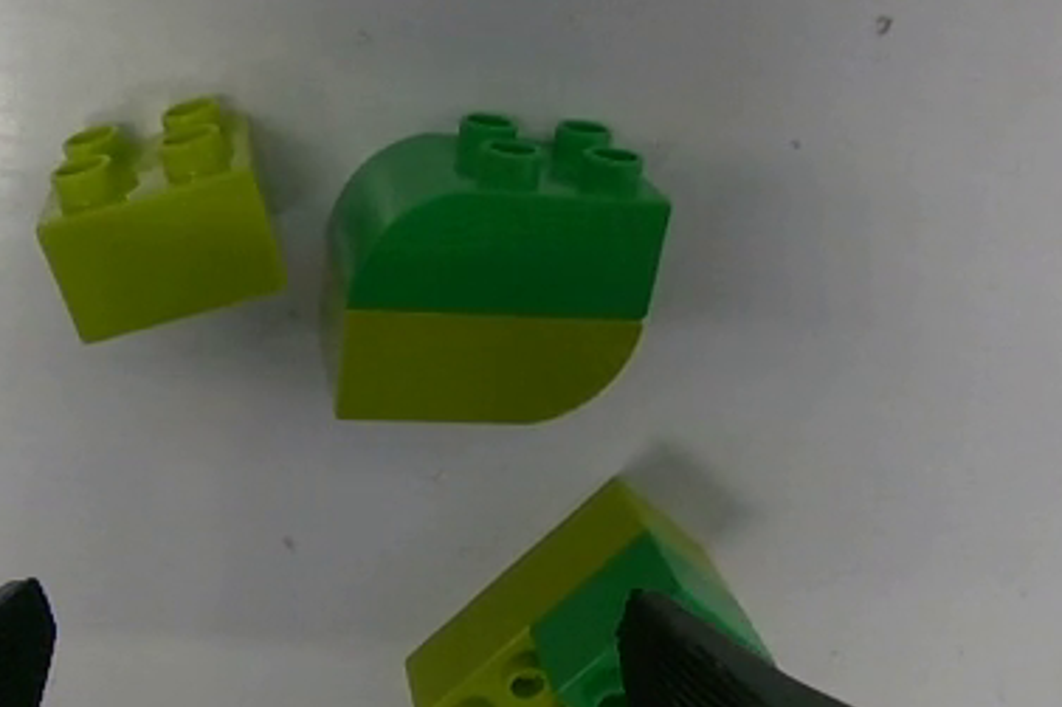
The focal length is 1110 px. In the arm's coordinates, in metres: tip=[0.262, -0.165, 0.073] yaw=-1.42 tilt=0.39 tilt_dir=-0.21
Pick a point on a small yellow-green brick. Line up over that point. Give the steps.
Small yellow-green brick: at (161, 218)
Going straight down, the gripper lands at: (295, 390)
Offset right in the image ≈ -0.020 m
Offset up in the image ≈ 0.043 m
Image right, in the arm's axes = (cos(yaw), sin(yaw)) = (cos(-1.42), sin(-1.42)) = (0.150, -0.989)
Image up, in the arm's axes = (-sin(yaw), cos(yaw)) = (0.989, 0.150)
Move = offset right × image right + offset up × image up = -0.020 × (0.150, -0.989) + 0.043 × (0.989, 0.150) = (0.040, 0.026) m
New position = tip + move = (0.262, -0.165) + (0.040, 0.026) = (0.302, -0.139) m
Distance to move = √(0.040² + 0.026²) = 0.048 m
Lined up to begin with (within 0.02 m)? 0.048 ≥ 0.02, so no
